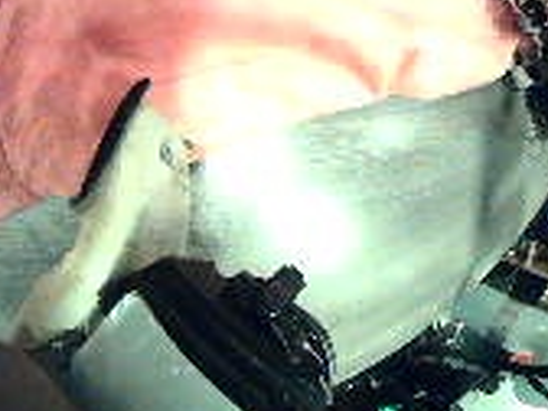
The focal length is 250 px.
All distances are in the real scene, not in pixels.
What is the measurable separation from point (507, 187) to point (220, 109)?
1.338 ft

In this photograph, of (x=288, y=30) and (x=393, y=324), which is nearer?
(x=288, y=30)

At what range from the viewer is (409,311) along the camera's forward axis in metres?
0.264

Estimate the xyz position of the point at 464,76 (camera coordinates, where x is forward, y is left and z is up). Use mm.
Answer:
(161, -174, 111)

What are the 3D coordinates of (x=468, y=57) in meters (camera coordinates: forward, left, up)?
(0.154, -0.178, 0.129)

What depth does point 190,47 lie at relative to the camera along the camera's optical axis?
0.095 metres

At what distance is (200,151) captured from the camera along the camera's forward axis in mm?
126

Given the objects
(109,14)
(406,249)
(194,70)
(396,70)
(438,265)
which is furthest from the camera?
(438,265)

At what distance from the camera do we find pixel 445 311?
30.8cm

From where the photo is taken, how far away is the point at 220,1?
0.086 metres

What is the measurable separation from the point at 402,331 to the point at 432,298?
5.6 cm

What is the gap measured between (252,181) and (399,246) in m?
0.154

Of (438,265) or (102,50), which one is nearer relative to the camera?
(102,50)

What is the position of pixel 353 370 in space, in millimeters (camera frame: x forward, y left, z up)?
(269, -87, -206)

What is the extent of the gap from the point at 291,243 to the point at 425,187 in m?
0.136

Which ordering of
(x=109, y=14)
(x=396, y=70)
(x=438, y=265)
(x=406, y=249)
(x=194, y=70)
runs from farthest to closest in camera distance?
(x=438, y=265) → (x=406, y=249) → (x=396, y=70) → (x=194, y=70) → (x=109, y=14)

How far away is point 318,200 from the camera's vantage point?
0.171m

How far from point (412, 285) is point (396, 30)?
0.253 metres

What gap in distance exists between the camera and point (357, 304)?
8.79 inches

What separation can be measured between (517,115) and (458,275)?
25.1 cm

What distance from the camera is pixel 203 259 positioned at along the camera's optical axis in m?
0.159

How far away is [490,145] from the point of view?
0.225 meters

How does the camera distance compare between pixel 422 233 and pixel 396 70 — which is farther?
pixel 422 233
